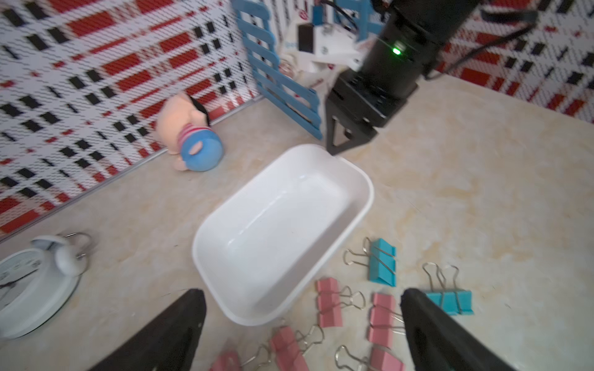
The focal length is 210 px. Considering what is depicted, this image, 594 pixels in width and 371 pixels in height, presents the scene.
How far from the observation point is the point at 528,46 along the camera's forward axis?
1.416 feet

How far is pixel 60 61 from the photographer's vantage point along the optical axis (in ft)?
1.231

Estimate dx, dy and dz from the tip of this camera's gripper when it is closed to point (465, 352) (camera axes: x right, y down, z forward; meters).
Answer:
(0.047, -0.005, -0.036)

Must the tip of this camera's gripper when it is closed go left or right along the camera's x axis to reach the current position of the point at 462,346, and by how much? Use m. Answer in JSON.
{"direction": "right", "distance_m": 0.048}

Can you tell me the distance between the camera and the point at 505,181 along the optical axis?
0.337 metres

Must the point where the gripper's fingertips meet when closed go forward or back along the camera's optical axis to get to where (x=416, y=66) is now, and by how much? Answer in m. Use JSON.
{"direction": "forward", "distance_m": 0.088}

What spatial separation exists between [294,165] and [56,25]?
45.8 cm

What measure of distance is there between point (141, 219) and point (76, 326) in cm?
16.3

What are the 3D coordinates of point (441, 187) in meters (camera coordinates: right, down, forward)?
(0.236, 0.006, 0.347)

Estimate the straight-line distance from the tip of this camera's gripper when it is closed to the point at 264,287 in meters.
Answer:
0.221

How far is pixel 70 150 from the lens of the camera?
45.4 cm

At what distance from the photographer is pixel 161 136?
43.2cm

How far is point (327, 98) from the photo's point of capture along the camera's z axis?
0.764 feet

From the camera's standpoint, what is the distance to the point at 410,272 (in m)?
0.281

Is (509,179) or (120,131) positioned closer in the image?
(509,179)

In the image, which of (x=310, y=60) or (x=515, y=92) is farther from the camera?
(x=515, y=92)

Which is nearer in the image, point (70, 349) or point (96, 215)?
point (70, 349)

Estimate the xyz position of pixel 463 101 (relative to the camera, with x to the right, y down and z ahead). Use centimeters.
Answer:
(36.0, -17.0, 45.9)

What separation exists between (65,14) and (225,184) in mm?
369

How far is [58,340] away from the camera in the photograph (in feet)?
0.963

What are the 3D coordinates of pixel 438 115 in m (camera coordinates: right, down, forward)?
(0.296, -0.135, 0.445)

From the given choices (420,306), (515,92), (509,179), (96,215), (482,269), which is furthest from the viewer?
(515,92)

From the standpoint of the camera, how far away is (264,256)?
0.318 metres

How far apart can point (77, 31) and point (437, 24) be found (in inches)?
21.97

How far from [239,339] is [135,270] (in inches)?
8.37

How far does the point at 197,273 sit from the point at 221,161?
8.88 inches

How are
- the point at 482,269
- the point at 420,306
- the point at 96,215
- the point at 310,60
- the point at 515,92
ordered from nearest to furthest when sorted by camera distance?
the point at 420,306, the point at 310,60, the point at 482,269, the point at 96,215, the point at 515,92
